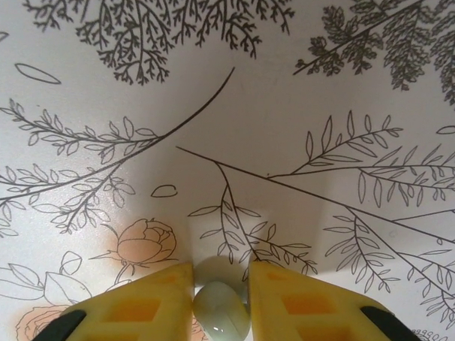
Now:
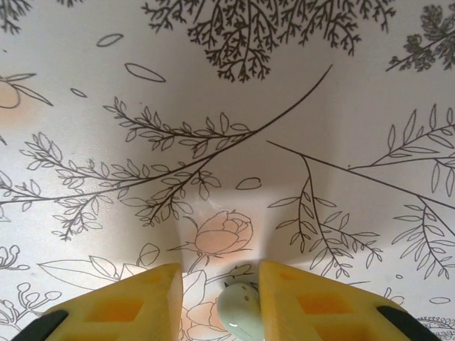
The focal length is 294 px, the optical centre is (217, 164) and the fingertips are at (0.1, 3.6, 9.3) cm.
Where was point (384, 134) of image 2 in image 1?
[300, 141]
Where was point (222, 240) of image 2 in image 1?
[146, 249]
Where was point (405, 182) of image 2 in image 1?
[330, 192]
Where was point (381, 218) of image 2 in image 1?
[310, 229]
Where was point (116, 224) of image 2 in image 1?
[31, 231]
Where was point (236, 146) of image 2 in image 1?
[144, 151]
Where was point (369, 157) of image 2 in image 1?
[288, 165]
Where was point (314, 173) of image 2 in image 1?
[232, 182]
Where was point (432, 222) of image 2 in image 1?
[364, 234]
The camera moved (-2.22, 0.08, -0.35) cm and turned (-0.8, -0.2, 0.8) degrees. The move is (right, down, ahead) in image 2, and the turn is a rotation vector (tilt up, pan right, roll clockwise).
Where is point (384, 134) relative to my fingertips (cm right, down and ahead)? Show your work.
Match in image 1: (300, 141)
Lens distortion: small
With the camera's turn undone = (300, 141) rotated by (0.8, 0.2, -0.8) degrees = (301, 136)
Parallax in x = 301 - 384 = -83 px
Pixels from centre = 301 - 217 = 84 px
Depth = (focal length * move right - pixels from centre * move ahead) / parallax = (294 * (-2.22) - 84 * (-0.35)) / (-83) = (-652.68 - (-29.4)) / (-83) = -623.28 / (-83) = 7.5 cm
Right of the camera = (x - centre x) * depth / focal length = (384 - 217) * 7.5 / 294 = 4.3 cm
Down from the camera = (y - centre y) * depth / focal length = (134 - 164) * 7.5 / 294 = -0.8 cm
Offset = (right, down, depth) - fingertips = (4.3, -0.8, 7.5) - (0.1, 3.6, 9.3) = (4.2, -4.4, -1.8) cm
Is that point where the fingertips would close? no
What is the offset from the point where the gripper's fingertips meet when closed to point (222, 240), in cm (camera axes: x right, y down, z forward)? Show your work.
Match in image 1: (146, 249)
Lens distortion: small
With the camera's turn undone = (146, 249) rotated by (0.8, 0.2, -0.8) degrees = (149, 245)
Parallax in x = 149 - 222 = -73 px
Pixels from centre = 149 - 217 = -68 px
Depth = (focal length * move right - pixels from centre * move ahead) / parallax = (294 * (-2.22) - (-68) * (-0.35)) / (-73) = (-652.68 - 23.8) / (-73) = -676.48 / (-73) = 9.3 cm
Right of the camera = (x - centre x) * depth / focal length = (222 - 217) * 9.3 / 294 = 0.2 cm
Down from the camera = (y - centre y) * depth / focal length = (240 - 164) * 9.3 / 294 = 2.4 cm
Offset = (right, down, depth) - fingertips = (0.2, 2.4, 9.3) - (0.1, 3.6, 9.3) = (0.1, -1.2, 0.0) cm
Is that point where the fingertips would close? maybe
